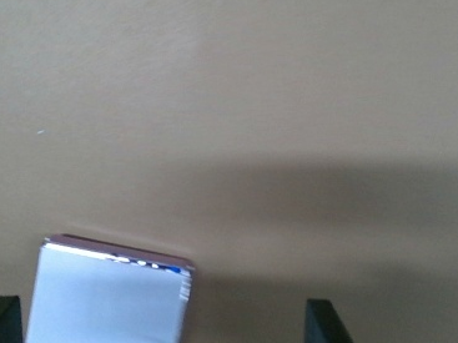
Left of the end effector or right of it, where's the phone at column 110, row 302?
left

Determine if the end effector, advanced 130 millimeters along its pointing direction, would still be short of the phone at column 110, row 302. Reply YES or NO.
NO

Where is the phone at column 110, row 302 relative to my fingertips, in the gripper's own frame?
left: 32 millimeters, then down: 29 millimeters, then forward: 66 millimeters

